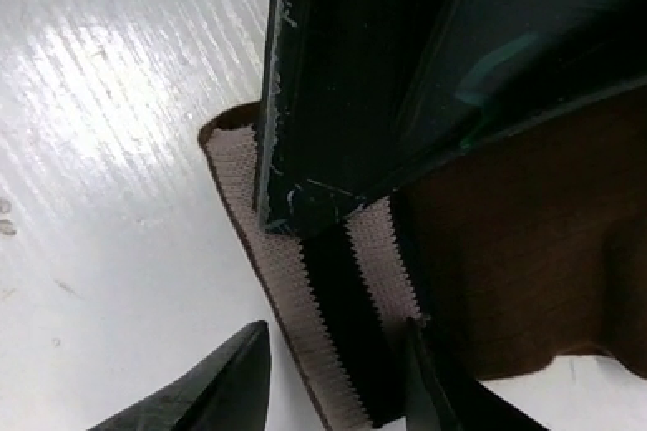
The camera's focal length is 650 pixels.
Operator: do i go right to grab the dark brown knitted sock?
Robot: yes
Operator: Camera-to-dark brown knitted sock range in centimetres?
Robot: 15.4
